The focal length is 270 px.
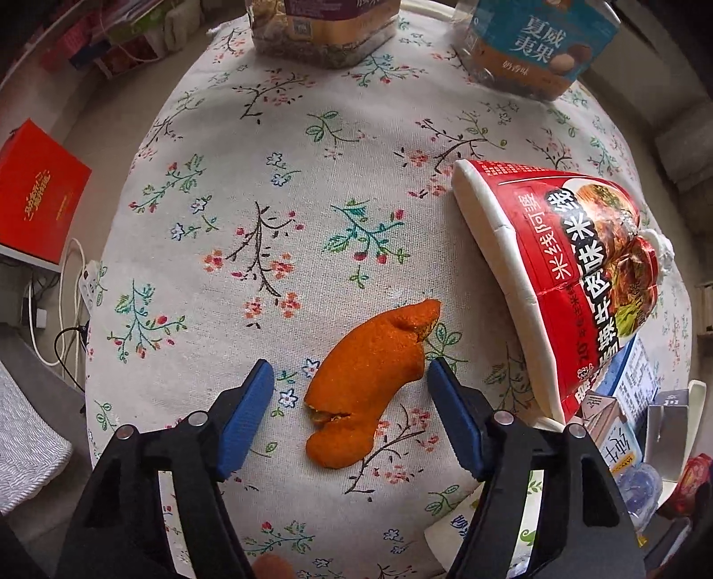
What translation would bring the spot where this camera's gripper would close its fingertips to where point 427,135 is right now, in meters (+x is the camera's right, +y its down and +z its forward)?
(0.043, -0.125, 0.002)

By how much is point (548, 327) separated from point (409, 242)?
73mm

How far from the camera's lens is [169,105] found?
136 millimetres

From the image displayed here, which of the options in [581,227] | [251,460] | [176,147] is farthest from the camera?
[176,147]

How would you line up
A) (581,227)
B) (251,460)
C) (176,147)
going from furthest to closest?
(176,147)
(251,460)
(581,227)

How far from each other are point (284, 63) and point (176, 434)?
0.218 metres

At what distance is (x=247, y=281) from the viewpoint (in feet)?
0.397

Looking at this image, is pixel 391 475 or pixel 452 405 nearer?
pixel 452 405

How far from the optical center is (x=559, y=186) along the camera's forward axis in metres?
0.088

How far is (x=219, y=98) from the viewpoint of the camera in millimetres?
133

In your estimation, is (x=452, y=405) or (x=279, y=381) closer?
(x=452, y=405)

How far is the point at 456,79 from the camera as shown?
14.0 centimetres

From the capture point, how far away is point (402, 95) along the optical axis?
5.34 inches

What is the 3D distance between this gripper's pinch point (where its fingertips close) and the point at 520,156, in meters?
0.163

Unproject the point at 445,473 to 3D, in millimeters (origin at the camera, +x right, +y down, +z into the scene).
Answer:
(48, 90, 111)

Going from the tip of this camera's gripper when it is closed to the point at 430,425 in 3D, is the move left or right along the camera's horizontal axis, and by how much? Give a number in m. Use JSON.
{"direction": "right", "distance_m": 0.037}

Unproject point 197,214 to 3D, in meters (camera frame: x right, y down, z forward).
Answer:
(-0.080, -0.042, 0.124)

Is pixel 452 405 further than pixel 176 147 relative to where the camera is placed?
No

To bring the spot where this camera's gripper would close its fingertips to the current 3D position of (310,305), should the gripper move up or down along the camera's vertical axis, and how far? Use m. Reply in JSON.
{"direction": "up", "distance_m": 0.030}

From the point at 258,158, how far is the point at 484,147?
0.426 ft

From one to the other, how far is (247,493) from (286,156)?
0.177m

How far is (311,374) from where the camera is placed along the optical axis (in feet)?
0.383

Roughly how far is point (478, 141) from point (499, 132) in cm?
2.4

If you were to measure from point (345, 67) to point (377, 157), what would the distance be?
8.3cm

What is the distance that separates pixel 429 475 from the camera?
111 mm

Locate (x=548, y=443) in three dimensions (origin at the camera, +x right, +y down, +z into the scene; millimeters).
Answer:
(62, 47, 61)

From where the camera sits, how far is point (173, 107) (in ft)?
0.443
